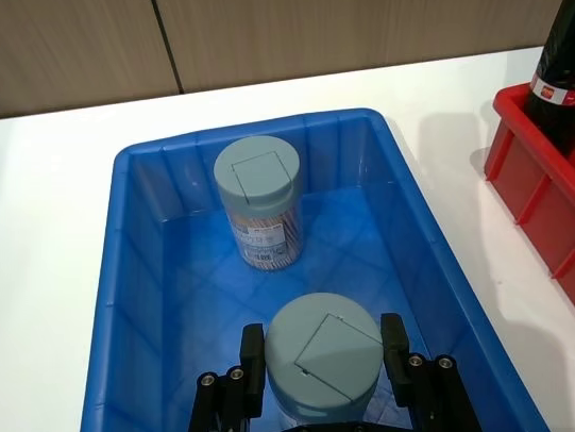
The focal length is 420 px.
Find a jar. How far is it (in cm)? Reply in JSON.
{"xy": [256, 171], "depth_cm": 21.8}
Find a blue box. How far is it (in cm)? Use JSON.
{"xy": [179, 294], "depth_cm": 26.6}
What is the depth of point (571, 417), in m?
0.222
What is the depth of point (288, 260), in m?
0.270
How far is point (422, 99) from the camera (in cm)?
40.6
